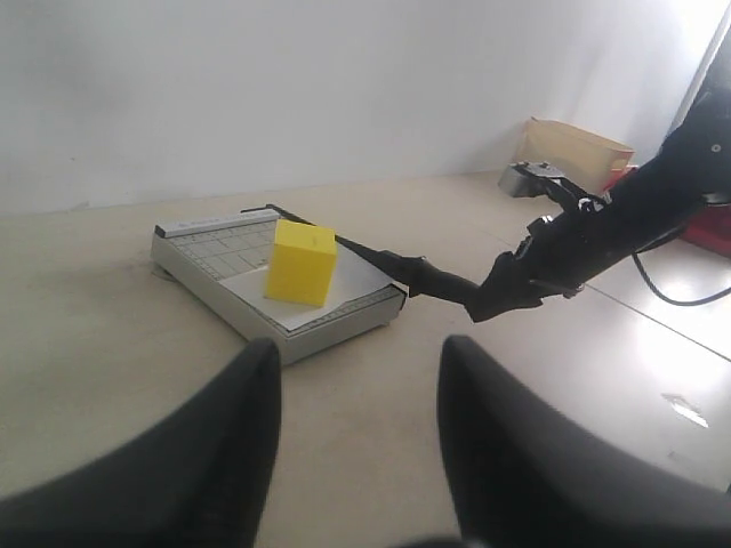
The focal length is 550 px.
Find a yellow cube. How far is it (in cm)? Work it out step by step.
Pixel: (303, 259)
Edge pixels: (295, 301), (309, 225)
Apparent size = √((309 - 295)² + (301 - 225)²) = 77 px
True size ≈ 7.9 cm
Distance = focal length · true size / apparent size = 550 · 7.9 / 77 = 56.4 cm
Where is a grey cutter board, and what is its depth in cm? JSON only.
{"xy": [203, 251], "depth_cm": 58.8}
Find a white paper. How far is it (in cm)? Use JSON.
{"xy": [356, 279], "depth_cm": 61.7}
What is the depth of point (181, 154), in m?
0.745
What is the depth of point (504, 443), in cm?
8.0
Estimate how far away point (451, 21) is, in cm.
101.0
